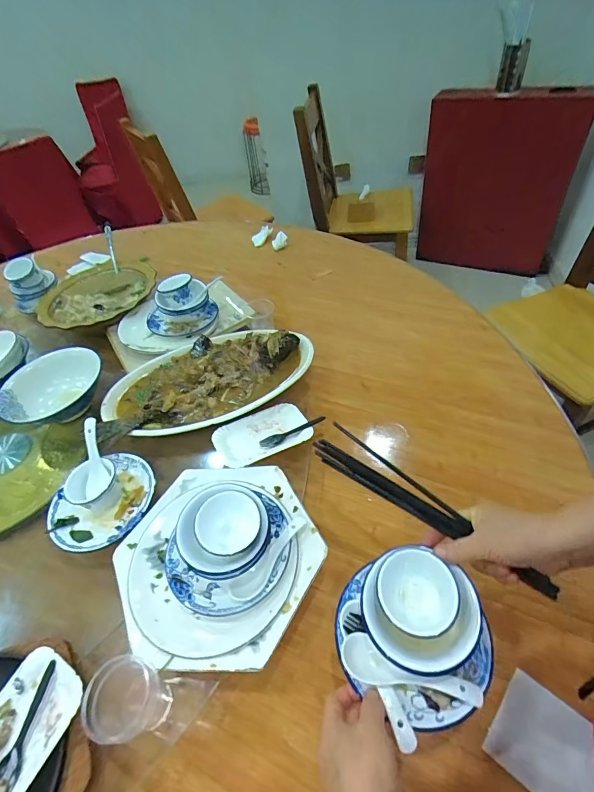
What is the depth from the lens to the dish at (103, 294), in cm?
91.7
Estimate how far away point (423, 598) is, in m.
0.370
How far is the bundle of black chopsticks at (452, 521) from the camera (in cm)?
41.1
